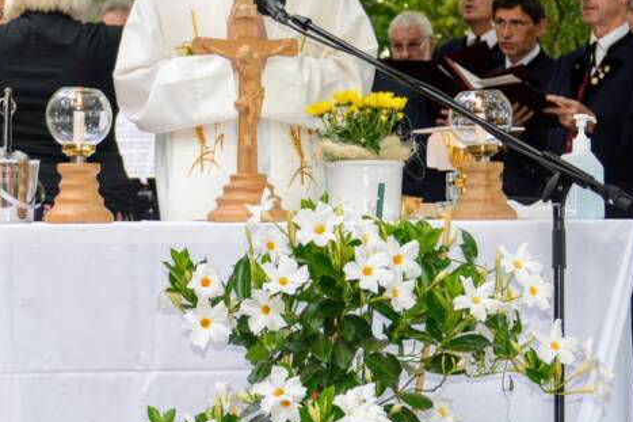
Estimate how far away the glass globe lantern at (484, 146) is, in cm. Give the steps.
Endpoints: (479, 88), (484, 220)
Actual size ≈ 34.7 cm
Apparent size = sqrt((484 - 479)^2 + (220 - 88)^2) = 132 px
Focal length ≈ 1700 px
Depth = focal length * actual size / apparent size = 1700 * 34.7 / 132 = 446.9 cm
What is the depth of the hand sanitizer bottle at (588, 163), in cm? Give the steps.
Endpoints: (580, 113), (586, 219)
Actual size ≈ 29.2 cm
Apparent size = sqrt((586 - 580)^2 + (219 - 113)^2) = 106 px
Depth = focal length * actual size / apparent size = 1700 * 29.2 / 106 = 468.3 cm
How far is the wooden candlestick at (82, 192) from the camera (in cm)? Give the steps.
Endpoints: (43, 217), (114, 217)
Actual size ≈ 17.5 cm
Apparent size = 114 - 43 = 71 px
Depth = focal length * actual size / apparent size = 1700 * 17.5 / 71 = 419.0 cm
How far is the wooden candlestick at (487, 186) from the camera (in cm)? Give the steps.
Endpoints: (450, 213), (517, 213)
Actual size ≈ 17.4 cm
Apparent size = 517 - 450 = 67 px
Depth = focal length * actual size / apparent size = 1700 * 17.4 / 67 = 441.5 cm
